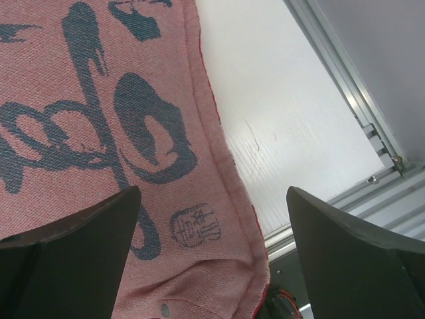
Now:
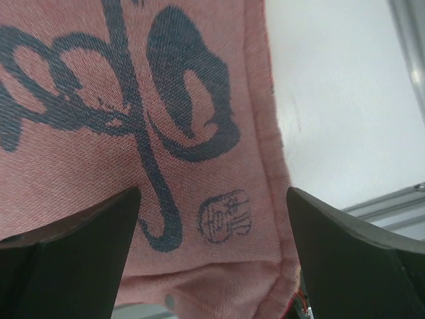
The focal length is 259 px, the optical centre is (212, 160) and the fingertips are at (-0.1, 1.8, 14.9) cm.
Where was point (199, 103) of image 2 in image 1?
[160, 138]
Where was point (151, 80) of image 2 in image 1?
[120, 126]
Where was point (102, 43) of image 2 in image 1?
[81, 105]
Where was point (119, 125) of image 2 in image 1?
[99, 162]
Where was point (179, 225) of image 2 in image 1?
[156, 235]
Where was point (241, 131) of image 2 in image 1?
[198, 157]
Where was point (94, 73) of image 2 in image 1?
[77, 126]
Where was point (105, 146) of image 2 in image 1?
[89, 178]
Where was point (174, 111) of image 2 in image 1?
[140, 147]
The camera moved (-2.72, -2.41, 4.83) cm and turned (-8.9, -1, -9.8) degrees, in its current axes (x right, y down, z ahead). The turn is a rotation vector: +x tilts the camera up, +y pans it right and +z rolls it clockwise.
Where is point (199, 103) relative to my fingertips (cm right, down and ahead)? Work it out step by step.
Same point in image 1: (160, 138)
Lens distortion: small
Corrected for the turn = (160, 138) rotated by (8.9, 1, 9.8) degrees = (171, 88)
Parallax in x = 171 − 199 = -28 px
Pixels from centre = 171 − 212 = -41 px
Depth = (focal length × move right − pixels from centre × move ahead) / parallax = (259 × (-2.72) − (-41) × 4.83) / (-28) = (-704.48 − (-198.03)) / (-28) = -506.45 / (-28) = 18.1 cm
Right of the camera = (x − centre x) × depth / focal length = (199 − 212) × 18.1 / 259 = -0.9 cm
Down from the camera = (y − centre y) × depth / focal length = (103 − 160) × 18.1 / 259 = -4.0 cm
From the fingertips = (right, down, depth) − fingertips = (-0.9, -4.0, 18.1) − (-0.1, 1.8, 14.9) = (-0.8, -5.8, 3.2) cm
Between the fingers? no
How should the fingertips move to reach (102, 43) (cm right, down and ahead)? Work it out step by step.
Same point in image 1: (81, 105)
Lens distortion: small
Corrected for the turn = (81, 105) rotated by (8.9, 1, 9.8) degrees = (95, 39)
Parallax in x = 95 − 102 = -7 px, too small to triangulate
Depth ≈ 14.5 cm
Right of the camera = (x − centre x) × depth / focal length = (102 − 212) × 14.5 / 259 = -6.2 cm
Down from the camera = (y − centre y) × depth / focal length = (43 − 160) × 14.5 / 259 = -6.6 cm
From the fingertips = (right, down, depth) − fingertips = (-6.2, -6.6, 14.5) − (-0.1, 1.8, 14.9) = (-6.1, -8.4, -0.4) cm
Between the fingers? no
